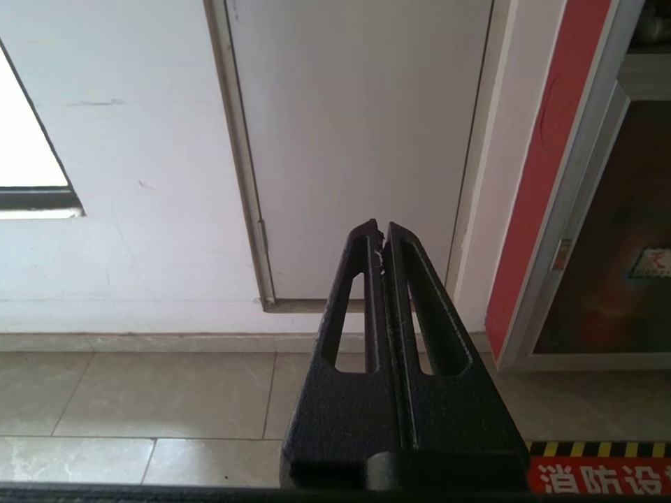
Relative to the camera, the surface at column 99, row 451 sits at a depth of 1278mm.
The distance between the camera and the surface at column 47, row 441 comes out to 1311mm.
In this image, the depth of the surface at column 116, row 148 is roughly 1061mm.
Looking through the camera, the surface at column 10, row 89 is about 1044mm away.
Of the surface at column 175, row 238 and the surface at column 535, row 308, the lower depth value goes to the surface at column 535, row 308.
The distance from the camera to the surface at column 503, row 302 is 1173mm.
